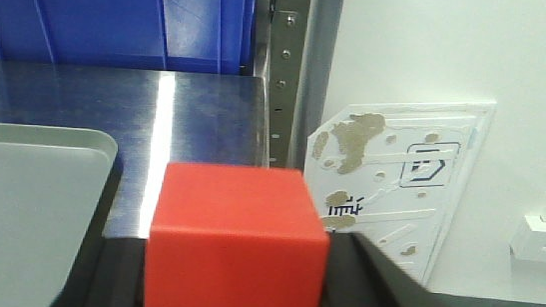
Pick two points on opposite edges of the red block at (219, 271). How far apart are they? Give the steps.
Physical size ≈ 3.3 cm
Edges: (146, 267), (322, 278)
Size in the image = √((322 − 146)² + (278 − 267)²) = 176 px
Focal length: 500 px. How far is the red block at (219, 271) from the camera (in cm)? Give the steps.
Distance from the camera = focal length × physical size / size in the image = 500 × 3.3 / 176 = 9.4 cm
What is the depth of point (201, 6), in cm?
53.7
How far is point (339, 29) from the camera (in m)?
0.775
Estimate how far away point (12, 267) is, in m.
0.355
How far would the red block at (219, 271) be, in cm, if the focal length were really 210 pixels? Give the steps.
Distance from the camera = focal length × physical size / size in the image = 210 × 3.3 / 176 = 3.9 cm
